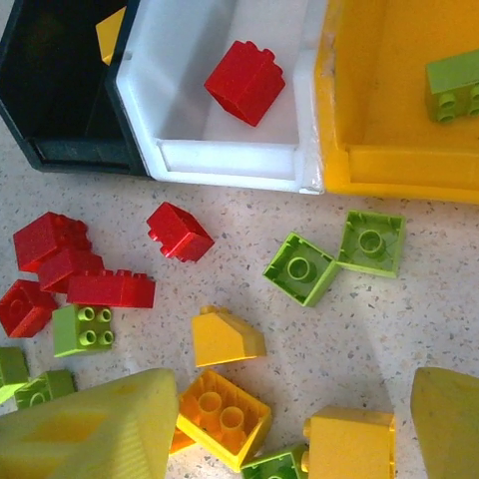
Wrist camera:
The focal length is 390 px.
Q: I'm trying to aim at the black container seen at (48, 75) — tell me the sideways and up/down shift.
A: Left 0.188 m / up 0.057 m.
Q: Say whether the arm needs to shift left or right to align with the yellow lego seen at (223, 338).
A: Left.
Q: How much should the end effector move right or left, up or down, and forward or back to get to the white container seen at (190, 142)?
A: Left 0.062 m / up 0.022 m / forward 0.173 m.
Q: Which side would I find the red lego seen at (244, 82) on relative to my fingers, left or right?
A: Left.
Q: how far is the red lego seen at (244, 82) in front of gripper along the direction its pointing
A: 0.201 m.
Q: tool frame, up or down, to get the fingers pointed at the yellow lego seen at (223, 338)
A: Down.
